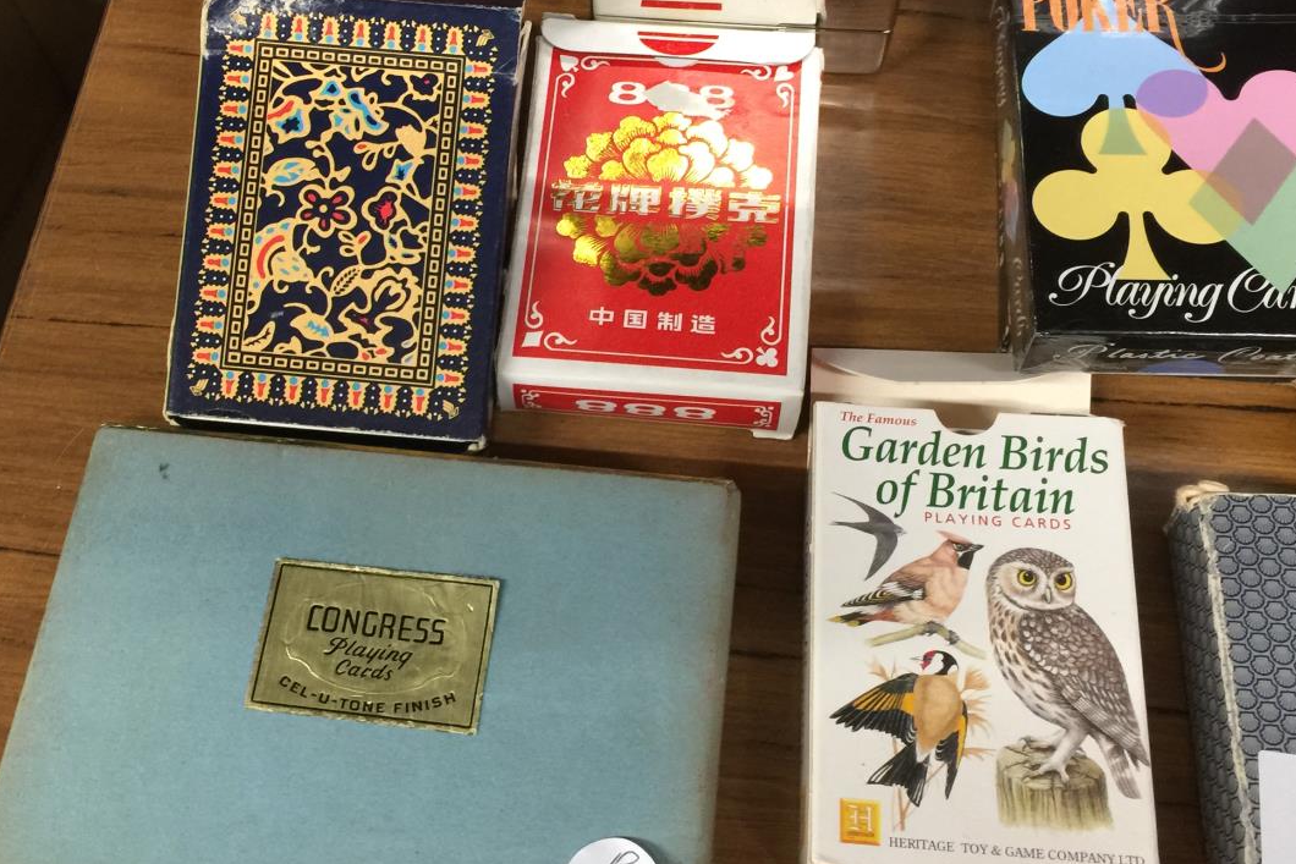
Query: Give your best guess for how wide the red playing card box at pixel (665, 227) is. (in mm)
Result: ~61 mm
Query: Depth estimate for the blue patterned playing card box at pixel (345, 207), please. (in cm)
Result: ~36.5 cm
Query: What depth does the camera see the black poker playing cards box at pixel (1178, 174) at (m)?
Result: ~0.355 m
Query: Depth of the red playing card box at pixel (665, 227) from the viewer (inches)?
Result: ~14.4 in
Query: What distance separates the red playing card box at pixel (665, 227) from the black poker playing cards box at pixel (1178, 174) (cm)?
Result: ~10.4 cm
